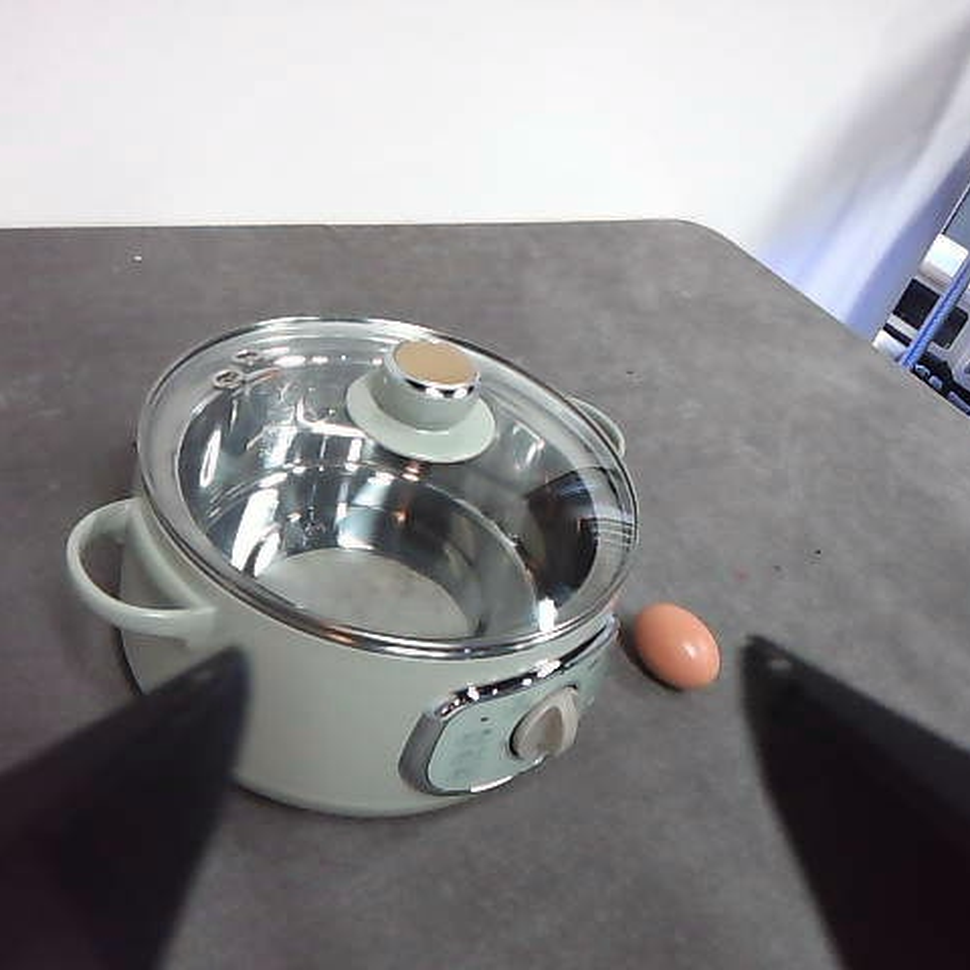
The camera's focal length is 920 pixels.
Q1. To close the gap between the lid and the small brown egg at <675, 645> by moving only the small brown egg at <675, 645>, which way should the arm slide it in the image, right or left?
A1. left

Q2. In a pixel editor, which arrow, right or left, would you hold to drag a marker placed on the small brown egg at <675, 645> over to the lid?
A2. left

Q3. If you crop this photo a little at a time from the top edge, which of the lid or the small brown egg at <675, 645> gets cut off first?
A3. the lid

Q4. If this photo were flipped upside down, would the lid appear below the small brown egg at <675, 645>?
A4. yes

